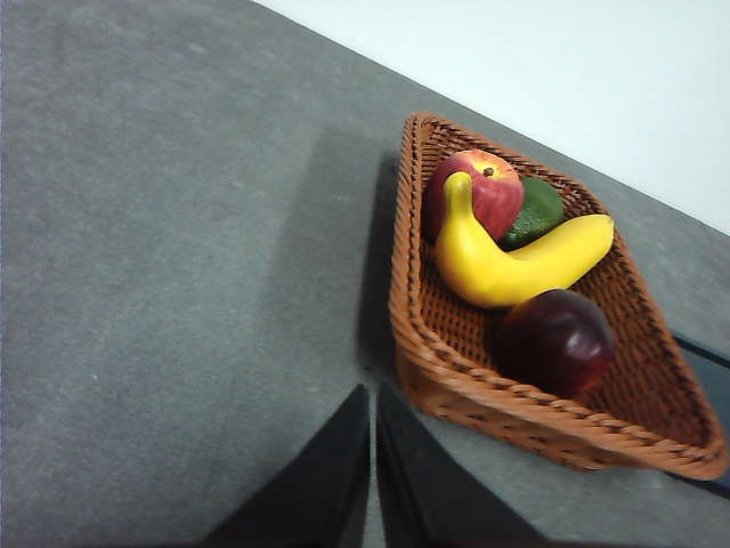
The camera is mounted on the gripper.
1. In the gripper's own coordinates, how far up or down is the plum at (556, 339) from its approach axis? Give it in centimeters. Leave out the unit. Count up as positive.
-6.1
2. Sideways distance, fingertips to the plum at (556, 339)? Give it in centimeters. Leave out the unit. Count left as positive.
-9.8
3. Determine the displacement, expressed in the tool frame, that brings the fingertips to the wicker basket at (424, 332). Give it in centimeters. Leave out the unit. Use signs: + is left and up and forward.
(-2.2, -3.4, 10.2)
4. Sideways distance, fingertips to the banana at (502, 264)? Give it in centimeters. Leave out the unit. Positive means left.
-7.9
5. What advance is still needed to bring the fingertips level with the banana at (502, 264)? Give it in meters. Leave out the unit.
0.199
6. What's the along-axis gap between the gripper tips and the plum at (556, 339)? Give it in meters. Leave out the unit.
0.148
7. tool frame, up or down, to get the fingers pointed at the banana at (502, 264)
down
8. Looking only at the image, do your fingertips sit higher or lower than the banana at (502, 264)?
Lower.
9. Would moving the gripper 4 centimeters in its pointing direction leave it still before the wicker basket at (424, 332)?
Yes.
